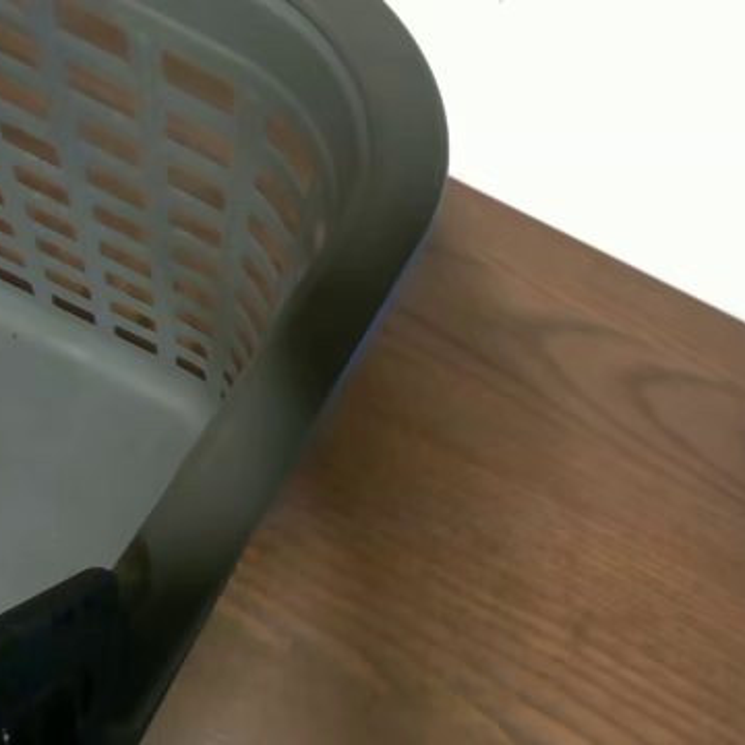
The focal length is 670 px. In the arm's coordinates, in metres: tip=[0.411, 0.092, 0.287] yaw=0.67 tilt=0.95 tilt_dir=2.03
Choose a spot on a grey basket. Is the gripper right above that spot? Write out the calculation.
Grey basket: pixel (108, 189)
Where the gripper would land: (273, 679)
Offset right in the image ≈ -0.094 m
Offset up in the image ≈ 0.166 m
Image right, in the arm's axes = (cos(yaw), sin(yaw)) = (cos(0.67), sin(0.67)) = (0.784, 0.621)
Image up, in the arm's axes = (-sin(yaw), cos(yaw)) = (-0.621, 0.784)
Move = offset right × image right + offset up × image up = -0.094 × (0.784, 0.621) + 0.166 × (-0.621, 0.784) = (-0.177, 0.072) m
Goal = tip + move = (0.411, 0.092) + (-0.177, 0.072) = (0.234, 0.164) m
Distance to move = √((-0.177)² + 0.072²) = 0.191 m
Lined up (within 0.02 m)? 0.191 ≥ 0.02, so no
